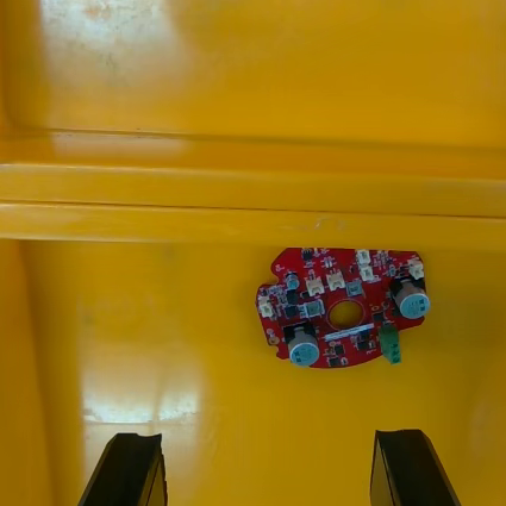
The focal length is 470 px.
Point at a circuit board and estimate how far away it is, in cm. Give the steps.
Location: (343, 307)
Edge pixels: (257, 307), (429, 307)
Size in pixels = 429 - 257 = 172 px
Actual size ≈ 9.0 cm
Depth = focal length × actual size / size in pixels = 470 × 9.0 / 172 = 24.6 cm
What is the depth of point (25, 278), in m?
0.250
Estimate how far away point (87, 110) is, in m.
0.228
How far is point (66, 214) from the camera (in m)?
0.180
